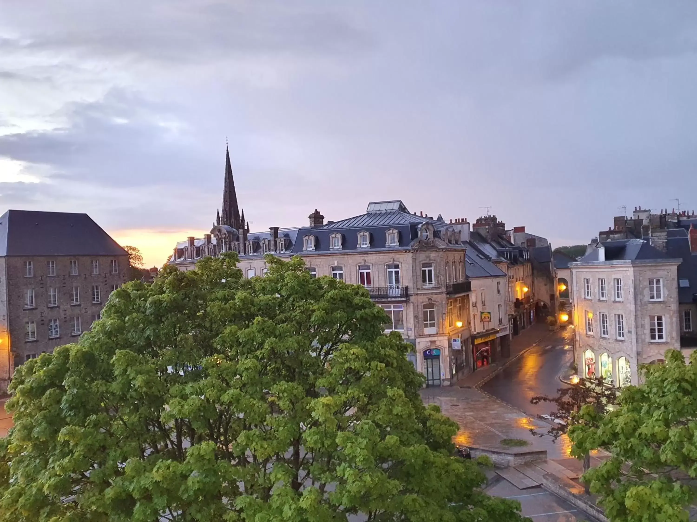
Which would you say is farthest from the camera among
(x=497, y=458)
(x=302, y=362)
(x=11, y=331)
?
(x=11, y=331)

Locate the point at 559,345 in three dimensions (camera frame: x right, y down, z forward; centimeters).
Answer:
(2149, 867, 5588)

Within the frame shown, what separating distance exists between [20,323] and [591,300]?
42.7 metres

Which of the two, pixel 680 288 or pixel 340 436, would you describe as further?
pixel 680 288

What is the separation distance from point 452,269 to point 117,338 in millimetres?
32174

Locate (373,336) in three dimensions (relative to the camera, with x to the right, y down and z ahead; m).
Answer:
(0.60, 1.79, 13.07)

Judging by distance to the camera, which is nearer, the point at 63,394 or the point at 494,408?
the point at 63,394

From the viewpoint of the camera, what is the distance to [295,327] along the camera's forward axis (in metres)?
12.6

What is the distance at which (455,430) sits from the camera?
12.5m

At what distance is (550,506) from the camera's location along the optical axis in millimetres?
20250

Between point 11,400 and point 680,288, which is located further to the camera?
point 680,288

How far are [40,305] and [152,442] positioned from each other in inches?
1513

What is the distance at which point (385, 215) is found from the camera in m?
44.3

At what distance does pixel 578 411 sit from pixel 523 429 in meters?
10.1

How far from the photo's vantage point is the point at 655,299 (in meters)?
32.8

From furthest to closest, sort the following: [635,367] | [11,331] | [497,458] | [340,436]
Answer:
[11,331] → [635,367] → [497,458] → [340,436]

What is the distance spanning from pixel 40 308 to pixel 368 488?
140 feet

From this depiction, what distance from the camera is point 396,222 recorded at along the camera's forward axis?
42.4 metres

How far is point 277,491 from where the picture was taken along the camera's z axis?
10180mm

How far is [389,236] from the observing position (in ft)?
134

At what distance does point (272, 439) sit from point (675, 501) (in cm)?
777

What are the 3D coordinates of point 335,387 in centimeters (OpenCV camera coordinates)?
(-29, 272, 1176)

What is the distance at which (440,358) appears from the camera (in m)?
40.7
